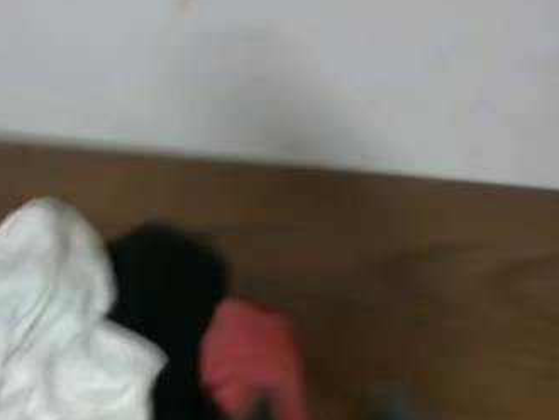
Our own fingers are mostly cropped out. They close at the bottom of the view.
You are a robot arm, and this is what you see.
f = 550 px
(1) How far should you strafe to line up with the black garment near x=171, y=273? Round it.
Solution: For the black garment near x=171, y=273: 12 cm to the left.
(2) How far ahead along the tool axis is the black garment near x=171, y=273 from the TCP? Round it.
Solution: 28 cm ahead.
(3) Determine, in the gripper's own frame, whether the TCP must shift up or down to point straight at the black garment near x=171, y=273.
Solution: For pointing at the black garment near x=171, y=273, the required vertical shift in gripper coordinates is down.
